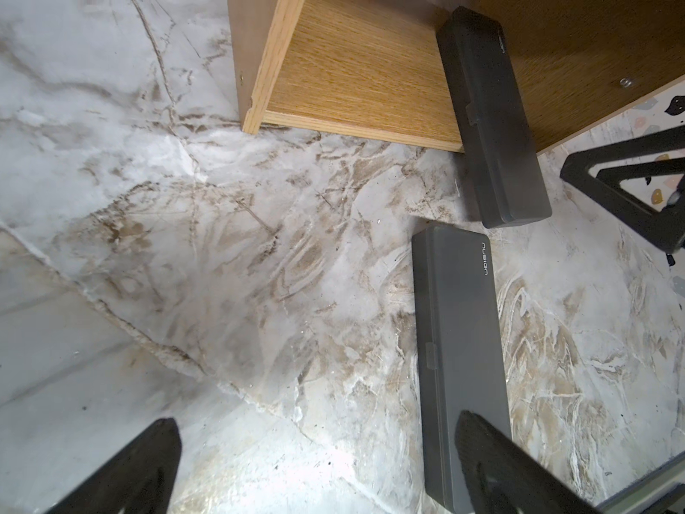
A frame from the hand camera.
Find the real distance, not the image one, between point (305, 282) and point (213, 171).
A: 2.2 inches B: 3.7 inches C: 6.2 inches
B
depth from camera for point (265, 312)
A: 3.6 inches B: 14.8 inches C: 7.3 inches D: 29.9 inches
C
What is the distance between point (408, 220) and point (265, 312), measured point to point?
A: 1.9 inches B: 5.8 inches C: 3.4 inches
B
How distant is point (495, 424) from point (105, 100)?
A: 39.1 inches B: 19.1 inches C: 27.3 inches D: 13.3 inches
D
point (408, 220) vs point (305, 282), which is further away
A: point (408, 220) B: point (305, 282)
A
